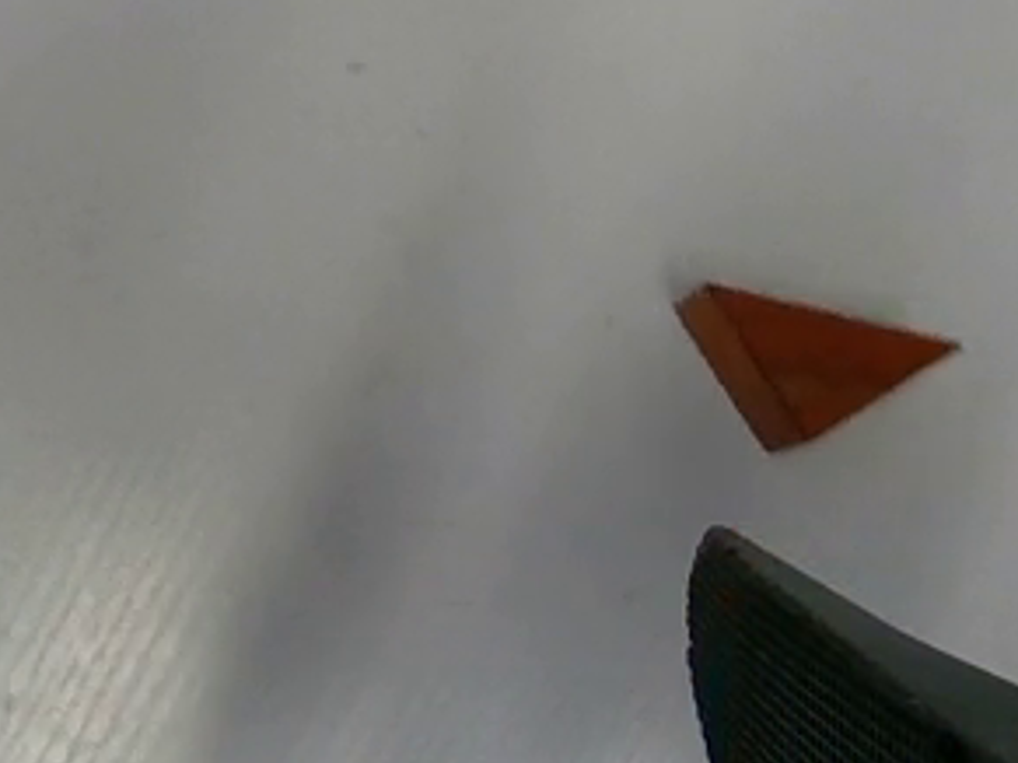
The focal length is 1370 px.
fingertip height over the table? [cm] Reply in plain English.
The drop is 16.7 centimetres.
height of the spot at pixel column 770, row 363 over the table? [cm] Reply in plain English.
It's 1.5 centimetres up.
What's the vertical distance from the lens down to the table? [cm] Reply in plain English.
It's 31.7 centimetres up.
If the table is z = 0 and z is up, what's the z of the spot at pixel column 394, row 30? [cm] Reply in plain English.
Its height is 0.0 centimetres.
